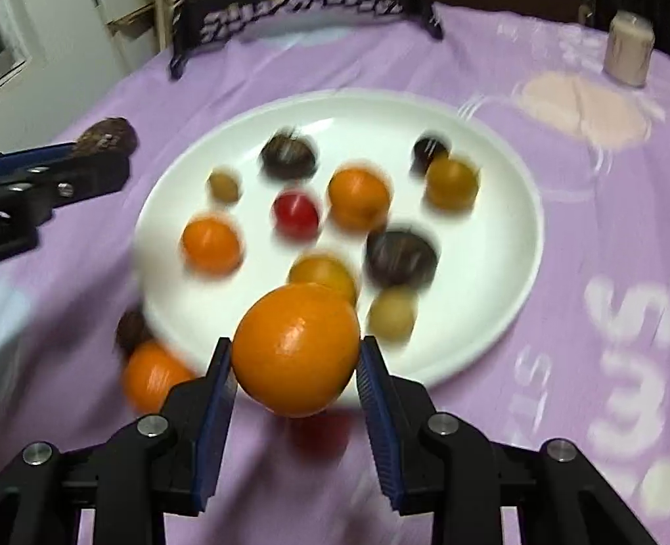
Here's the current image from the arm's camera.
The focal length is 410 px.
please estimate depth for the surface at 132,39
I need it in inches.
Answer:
Looks like 47.7 inches.
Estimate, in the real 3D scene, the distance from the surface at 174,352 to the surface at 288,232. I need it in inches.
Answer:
They're about 3.9 inches apart.
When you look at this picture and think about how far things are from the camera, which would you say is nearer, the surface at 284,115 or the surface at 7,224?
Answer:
It looks like the surface at 7,224 is nearer.
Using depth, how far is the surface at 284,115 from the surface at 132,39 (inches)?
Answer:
The distance is about 54.3 inches.
